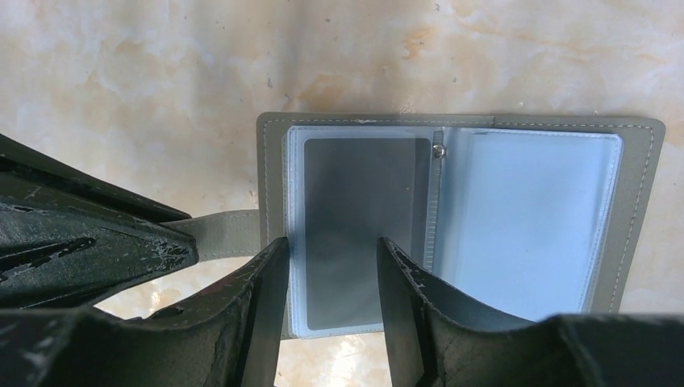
Compute the distance along the gripper's forward axis from the finger tips to the grey card holder at 506,195.

1.4 centimetres

Within 4.3 centimetres, is the end effector aimed at the grey card holder at 506,195?
(1) Yes
(2) No

(2)

